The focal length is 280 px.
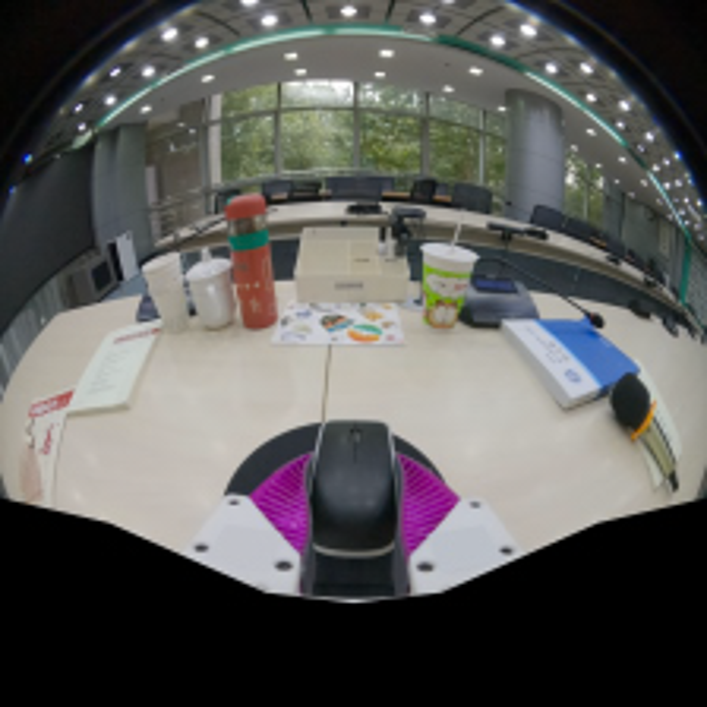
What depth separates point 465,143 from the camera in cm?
370.9

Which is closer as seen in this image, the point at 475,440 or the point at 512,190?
the point at 475,440

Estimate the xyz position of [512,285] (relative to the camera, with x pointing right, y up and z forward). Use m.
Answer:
(0.343, 0.145, 0.513)

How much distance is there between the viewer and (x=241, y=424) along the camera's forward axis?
294mm

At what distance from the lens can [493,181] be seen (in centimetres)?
410.1

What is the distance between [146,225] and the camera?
354.2cm

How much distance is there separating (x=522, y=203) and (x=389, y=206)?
2.648 metres

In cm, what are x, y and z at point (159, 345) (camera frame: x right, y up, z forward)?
(-36.3, 1.3, 42.1)

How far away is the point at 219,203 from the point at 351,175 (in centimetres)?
230.8

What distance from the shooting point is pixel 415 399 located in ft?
1.090

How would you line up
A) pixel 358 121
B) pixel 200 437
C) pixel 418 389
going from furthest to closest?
1. pixel 358 121
2. pixel 418 389
3. pixel 200 437

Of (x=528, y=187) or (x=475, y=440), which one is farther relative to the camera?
(x=528, y=187)

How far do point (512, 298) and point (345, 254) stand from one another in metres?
0.358

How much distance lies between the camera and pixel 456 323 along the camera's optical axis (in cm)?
48.4

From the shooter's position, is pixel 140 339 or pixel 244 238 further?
pixel 140 339

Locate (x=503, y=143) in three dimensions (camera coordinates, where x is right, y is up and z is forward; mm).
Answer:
(2943, 4117, 3557)

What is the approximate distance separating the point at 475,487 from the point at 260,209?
45.5cm

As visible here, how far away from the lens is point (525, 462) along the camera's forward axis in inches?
9.71

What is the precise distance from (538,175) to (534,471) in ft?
13.510

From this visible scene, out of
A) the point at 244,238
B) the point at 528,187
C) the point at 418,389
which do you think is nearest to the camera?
the point at 418,389

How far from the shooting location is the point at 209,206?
3.981 meters

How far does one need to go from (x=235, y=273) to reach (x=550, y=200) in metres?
4.162

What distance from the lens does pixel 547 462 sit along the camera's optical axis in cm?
24.0
